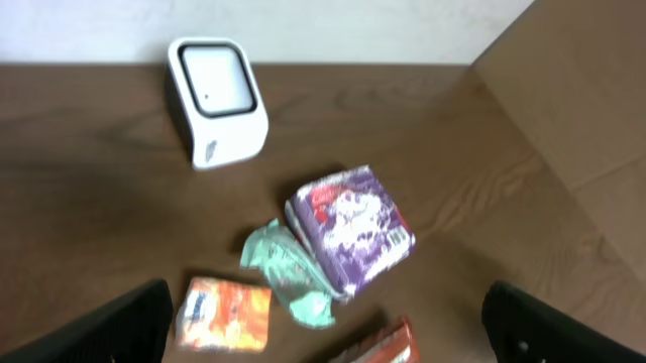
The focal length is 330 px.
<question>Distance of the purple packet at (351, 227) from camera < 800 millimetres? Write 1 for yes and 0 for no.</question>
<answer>1</answer>
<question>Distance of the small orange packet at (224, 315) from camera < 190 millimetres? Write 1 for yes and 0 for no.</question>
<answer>0</answer>
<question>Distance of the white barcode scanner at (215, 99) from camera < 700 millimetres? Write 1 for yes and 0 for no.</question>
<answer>1</answer>
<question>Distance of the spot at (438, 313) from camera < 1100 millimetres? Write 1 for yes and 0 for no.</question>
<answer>1</answer>
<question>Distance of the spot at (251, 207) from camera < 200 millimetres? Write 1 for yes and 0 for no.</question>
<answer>0</answer>
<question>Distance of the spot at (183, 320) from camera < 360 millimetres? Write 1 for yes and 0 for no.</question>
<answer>1</answer>
